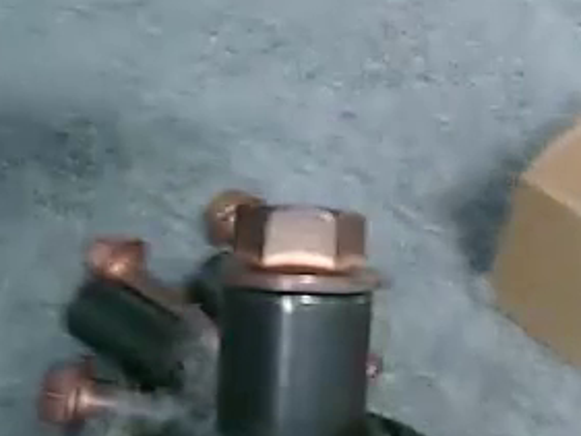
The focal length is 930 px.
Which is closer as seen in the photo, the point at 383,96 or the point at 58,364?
the point at 58,364

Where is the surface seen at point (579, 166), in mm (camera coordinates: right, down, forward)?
(94, -17, 299)

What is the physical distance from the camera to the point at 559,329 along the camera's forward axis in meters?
0.274

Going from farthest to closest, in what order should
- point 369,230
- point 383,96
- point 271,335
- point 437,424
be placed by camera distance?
point 383,96 > point 369,230 > point 437,424 > point 271,335

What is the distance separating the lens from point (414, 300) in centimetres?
29.6

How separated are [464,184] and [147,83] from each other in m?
0.129

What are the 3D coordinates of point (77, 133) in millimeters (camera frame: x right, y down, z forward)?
(-76, -30, 339)

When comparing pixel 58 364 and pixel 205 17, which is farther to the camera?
pixel 205 17

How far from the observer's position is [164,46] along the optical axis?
1.283 ft

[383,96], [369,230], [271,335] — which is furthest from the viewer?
[383,96]

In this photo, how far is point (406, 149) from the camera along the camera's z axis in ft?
1.174

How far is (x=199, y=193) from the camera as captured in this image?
0.321 metres

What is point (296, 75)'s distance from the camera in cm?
38.8

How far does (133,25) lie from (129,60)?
0.094 ft

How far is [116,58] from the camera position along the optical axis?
379mm

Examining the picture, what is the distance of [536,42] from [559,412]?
0.228 meters

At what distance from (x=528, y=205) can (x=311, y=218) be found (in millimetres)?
169

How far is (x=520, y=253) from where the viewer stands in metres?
0.276

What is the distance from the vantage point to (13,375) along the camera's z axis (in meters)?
0.256

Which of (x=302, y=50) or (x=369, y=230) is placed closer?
(x=369, y=230)

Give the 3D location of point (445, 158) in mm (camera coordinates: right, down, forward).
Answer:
(60, -23, 358)

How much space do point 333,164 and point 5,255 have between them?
12.1cm
